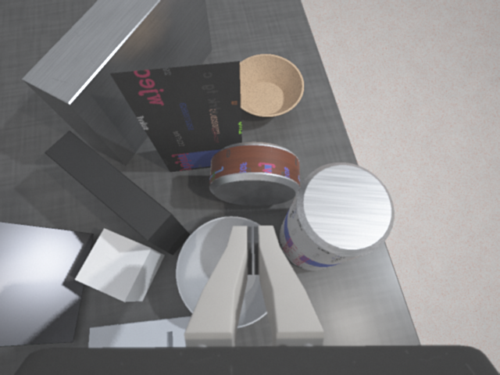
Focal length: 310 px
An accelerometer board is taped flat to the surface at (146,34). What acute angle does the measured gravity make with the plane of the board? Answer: about 0°
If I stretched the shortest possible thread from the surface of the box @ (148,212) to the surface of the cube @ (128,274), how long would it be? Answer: about 0.2 inches
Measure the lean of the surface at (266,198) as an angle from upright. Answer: about 0°
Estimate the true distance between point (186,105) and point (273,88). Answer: about 6.7 inches
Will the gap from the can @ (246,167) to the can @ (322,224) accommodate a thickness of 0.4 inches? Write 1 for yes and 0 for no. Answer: 0
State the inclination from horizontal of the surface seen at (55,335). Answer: about 38°
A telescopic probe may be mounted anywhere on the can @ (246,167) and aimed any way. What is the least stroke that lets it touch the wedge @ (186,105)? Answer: about 0.4 inches
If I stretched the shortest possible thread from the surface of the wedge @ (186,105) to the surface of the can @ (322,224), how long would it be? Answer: about 3.0 inches
